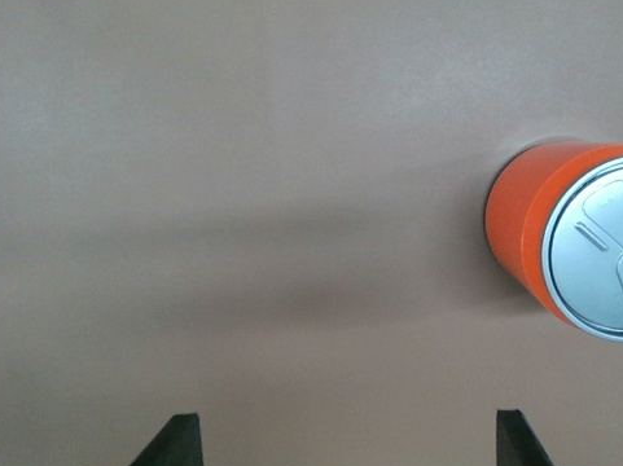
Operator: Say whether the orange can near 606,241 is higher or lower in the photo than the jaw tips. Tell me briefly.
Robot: In the photo, the orange can near 606,241 appears higher than the jaw tips.
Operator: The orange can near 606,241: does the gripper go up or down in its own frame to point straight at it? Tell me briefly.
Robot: You'd move up.
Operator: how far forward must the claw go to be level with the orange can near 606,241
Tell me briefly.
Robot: 26.4 cm or so.
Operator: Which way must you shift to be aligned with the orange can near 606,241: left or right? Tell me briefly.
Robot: Should be right.
